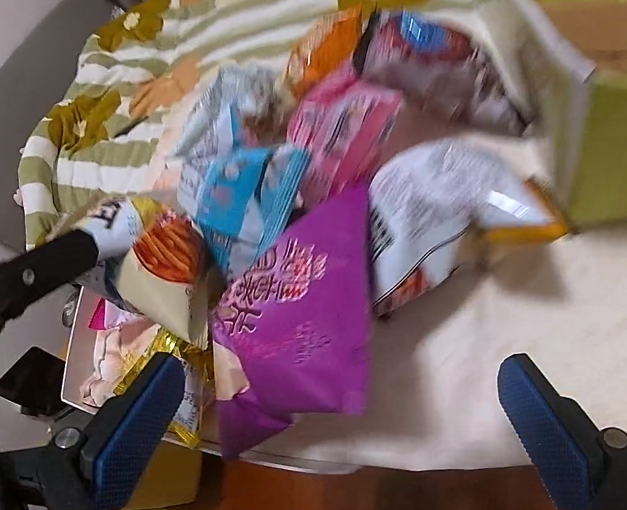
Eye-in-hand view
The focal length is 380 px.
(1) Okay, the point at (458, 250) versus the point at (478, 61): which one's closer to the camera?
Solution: The point at (458, 250) is closer to the camera.
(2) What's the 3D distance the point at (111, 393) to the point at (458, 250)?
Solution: ~30.6 cm
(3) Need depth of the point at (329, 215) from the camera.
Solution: Maybe 19.6 cm.
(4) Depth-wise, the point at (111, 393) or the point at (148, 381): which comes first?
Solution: It looks like the point at (148, 381) is nearer.
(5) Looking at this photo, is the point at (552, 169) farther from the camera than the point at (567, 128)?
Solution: Yes
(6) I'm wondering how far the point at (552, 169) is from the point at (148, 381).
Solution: That's roughly 23.6 cm.
